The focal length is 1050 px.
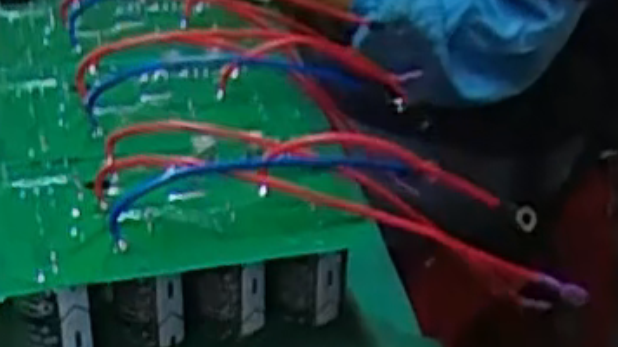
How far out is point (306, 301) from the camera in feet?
1.509

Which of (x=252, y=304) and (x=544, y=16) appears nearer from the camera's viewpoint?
(x=252, y=304)

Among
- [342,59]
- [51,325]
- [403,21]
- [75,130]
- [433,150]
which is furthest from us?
[433,150]

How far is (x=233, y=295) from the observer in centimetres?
44.4

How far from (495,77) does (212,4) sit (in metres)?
0.280

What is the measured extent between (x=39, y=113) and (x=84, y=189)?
0.081 m

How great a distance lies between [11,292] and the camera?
391 mm

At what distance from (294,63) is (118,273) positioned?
0.224 metres

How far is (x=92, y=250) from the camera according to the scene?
412 mm

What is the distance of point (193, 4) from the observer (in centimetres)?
66.0

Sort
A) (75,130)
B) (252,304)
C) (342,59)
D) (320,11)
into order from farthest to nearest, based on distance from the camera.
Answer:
(320,11) > (342,59) > (75,130) > (252,304)

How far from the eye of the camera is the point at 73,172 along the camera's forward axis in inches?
18.65

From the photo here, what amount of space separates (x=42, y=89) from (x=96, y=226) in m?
0.143

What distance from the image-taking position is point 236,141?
48.4 cm

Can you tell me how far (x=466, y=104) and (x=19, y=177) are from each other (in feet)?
1.518

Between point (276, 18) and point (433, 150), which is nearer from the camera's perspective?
point (276, 18)

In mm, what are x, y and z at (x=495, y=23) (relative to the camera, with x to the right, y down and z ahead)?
(144, -116, 822)

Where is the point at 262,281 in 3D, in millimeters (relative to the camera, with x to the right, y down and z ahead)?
(-19, 46, 443)

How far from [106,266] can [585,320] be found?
1.202 m

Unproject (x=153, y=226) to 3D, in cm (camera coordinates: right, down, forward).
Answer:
(-6.5, 2.2, 43.6)

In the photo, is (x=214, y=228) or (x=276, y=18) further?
(x=276, y=18)

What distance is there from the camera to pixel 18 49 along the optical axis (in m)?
0.600

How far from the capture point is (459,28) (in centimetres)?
82.1
